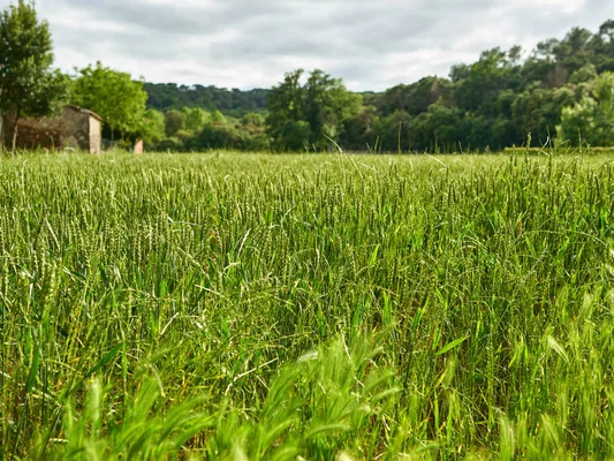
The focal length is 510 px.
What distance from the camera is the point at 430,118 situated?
6811cm

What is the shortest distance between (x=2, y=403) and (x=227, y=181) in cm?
265

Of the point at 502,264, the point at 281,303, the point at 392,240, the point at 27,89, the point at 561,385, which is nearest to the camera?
the point at 561,385

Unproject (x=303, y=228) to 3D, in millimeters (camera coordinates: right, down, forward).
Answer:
(-18, -8, 2526)

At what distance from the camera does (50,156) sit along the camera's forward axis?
861cm

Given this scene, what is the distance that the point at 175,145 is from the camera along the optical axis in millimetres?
75296

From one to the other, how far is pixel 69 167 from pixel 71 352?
4.22m

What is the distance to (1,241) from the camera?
5.57 feet

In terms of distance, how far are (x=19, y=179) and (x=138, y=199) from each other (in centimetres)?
119

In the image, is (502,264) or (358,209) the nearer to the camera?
(502,264)

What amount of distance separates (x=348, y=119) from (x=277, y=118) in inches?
470

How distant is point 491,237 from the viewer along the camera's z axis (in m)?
2.59

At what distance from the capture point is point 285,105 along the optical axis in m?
69.3

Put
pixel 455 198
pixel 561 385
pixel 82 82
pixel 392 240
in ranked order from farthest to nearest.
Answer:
pixel 82 82, pixel 455 198, pixel 392 240, pixel 561 385

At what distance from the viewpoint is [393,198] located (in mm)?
2850

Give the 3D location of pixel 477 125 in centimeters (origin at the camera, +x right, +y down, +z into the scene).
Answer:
(2095, -1297, 6393)

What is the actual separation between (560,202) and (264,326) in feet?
6.67

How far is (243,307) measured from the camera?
1.73 meters

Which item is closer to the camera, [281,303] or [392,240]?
[281,303]

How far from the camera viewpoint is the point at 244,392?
4.57ft

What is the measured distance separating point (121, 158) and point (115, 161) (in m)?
2.18

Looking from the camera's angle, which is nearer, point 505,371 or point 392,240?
point 505,371

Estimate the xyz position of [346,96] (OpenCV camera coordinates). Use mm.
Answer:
(5417, -18631, 71620)
